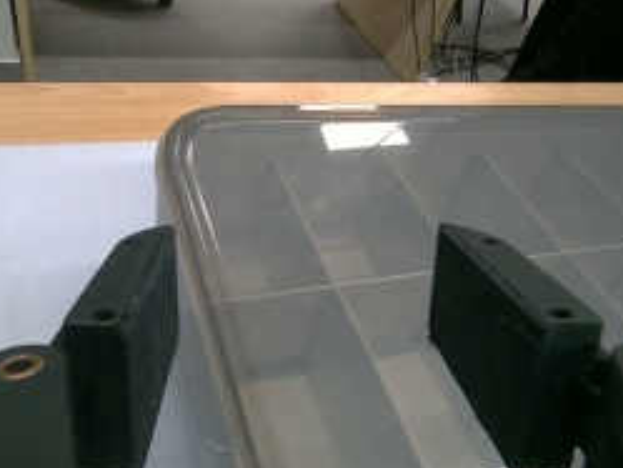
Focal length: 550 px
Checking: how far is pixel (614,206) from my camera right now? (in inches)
11.9
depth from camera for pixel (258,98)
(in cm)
42.9
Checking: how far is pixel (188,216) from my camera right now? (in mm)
181
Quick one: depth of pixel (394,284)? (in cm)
22.4
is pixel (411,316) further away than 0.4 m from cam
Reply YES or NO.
NO.
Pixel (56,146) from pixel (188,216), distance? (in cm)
17.2
